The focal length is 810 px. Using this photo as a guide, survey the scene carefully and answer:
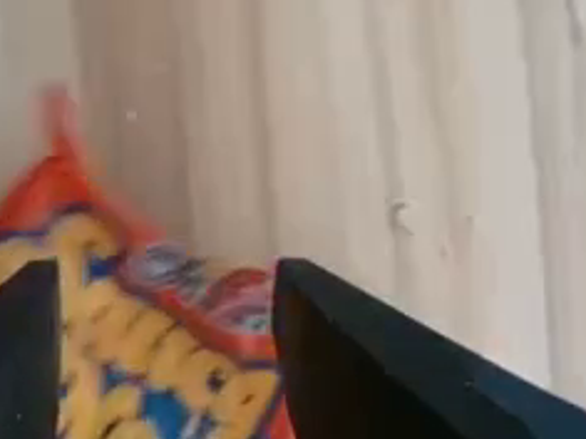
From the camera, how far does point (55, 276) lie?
9.7 cm

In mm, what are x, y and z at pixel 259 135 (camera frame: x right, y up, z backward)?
(-10, 23, -218)

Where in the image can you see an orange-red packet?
[132, 236]

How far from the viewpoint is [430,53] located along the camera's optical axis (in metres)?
0.248

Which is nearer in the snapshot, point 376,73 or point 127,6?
point 127,6

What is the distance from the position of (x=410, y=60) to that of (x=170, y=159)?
0.270 ft

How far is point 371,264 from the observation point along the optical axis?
24.0 centimetres

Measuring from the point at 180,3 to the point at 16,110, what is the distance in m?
0.052

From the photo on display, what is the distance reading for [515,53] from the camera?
266mm

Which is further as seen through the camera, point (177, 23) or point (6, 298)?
point (177, 23)

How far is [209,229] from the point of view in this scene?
0.211m

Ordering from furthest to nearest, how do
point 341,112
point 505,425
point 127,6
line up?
point 341,112 > point 127,6 > point 505,425

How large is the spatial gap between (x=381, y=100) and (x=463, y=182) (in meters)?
0.038

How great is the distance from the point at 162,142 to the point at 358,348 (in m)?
0.129

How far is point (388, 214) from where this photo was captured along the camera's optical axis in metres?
0.243

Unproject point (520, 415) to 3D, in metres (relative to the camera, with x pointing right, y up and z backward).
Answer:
(0.017, -0.015, -0.072)

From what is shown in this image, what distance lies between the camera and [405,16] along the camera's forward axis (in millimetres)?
242

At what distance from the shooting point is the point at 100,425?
16.4 centimetres
